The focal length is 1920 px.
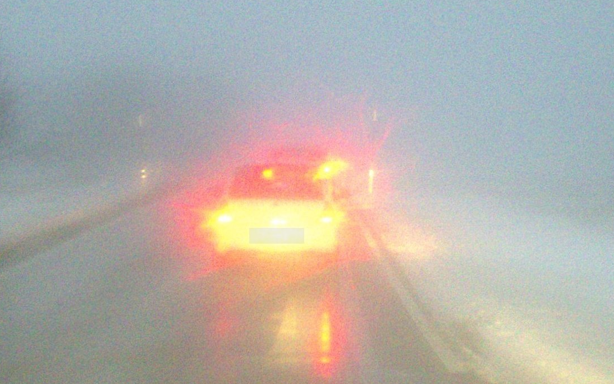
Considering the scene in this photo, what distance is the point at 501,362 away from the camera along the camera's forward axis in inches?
553

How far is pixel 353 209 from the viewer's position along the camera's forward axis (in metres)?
23.8

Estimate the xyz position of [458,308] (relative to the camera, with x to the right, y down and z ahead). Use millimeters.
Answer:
(1500, 1145, 19007)

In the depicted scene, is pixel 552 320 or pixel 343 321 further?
pixel 343 321

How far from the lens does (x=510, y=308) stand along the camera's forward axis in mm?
18038

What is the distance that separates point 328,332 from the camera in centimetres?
2370

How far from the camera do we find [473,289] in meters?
21.7

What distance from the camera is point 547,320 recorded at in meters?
16.4

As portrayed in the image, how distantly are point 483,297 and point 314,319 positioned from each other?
390cm

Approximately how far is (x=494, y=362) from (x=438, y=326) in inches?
122

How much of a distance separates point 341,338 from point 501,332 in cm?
760

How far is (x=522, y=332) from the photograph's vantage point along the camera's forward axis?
1631 cm

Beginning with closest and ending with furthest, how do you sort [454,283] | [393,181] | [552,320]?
[552,320], [454,283], [393,181]

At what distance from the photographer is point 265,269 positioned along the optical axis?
77.8 feet

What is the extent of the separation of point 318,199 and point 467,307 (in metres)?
4.90

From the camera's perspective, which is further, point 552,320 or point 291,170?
point 291,170

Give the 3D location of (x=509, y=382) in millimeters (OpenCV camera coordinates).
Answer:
(1370, 1279, 13042)

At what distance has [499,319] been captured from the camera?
17.4m

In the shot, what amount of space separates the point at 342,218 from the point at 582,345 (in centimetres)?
961

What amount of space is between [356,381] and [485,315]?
212 inches

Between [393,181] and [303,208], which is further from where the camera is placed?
[393,181]

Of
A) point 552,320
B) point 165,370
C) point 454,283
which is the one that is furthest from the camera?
point 454,283

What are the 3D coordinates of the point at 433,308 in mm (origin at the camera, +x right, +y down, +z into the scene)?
(1259, 1152, 19117)
